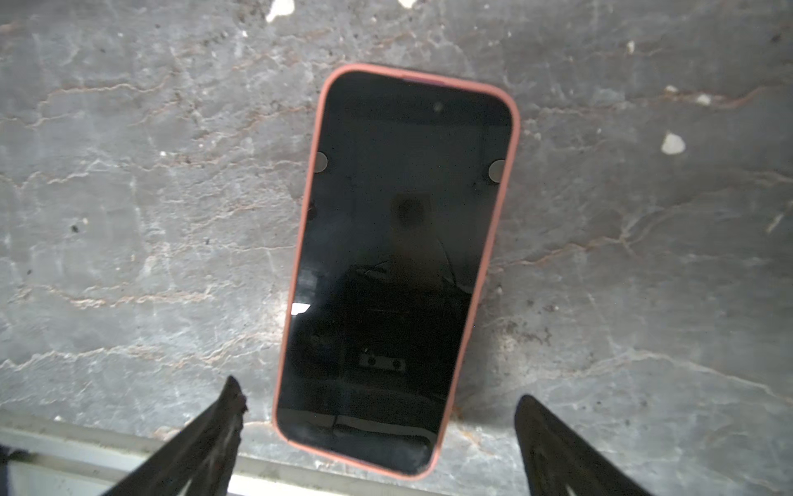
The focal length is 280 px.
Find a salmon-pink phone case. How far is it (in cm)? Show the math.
Pixel: (414, 76)
Edge pixels: (349, 464), (427, 73)
Apparent size = √((427 - 349)² + (464 - 73)²) = 399 px
Real size ≈ 15.6 cm
Distance = focal length × real size / apparent size = 280 × 15.6 / 399 = 10.9 cm
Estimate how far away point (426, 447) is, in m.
0.12
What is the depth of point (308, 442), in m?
0.13
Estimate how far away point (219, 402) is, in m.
0.08
